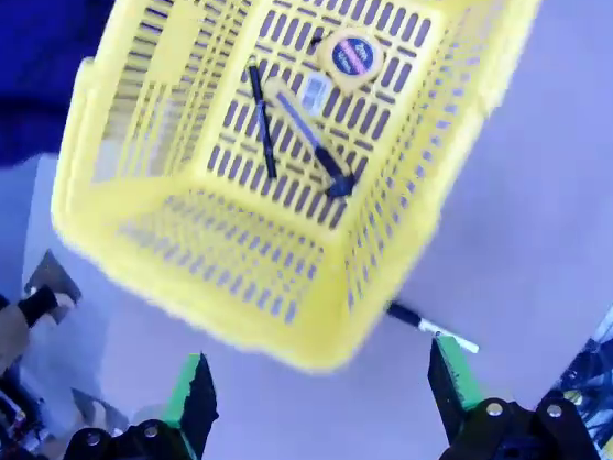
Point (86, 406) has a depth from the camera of 187 centimetres.
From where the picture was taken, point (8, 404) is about 194 centimetres away.
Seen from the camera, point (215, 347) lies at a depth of 51 centimetres.
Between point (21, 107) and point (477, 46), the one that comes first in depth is point (477, 46).
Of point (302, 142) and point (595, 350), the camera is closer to point (302, 142).
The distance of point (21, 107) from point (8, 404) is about 259 centimetres.
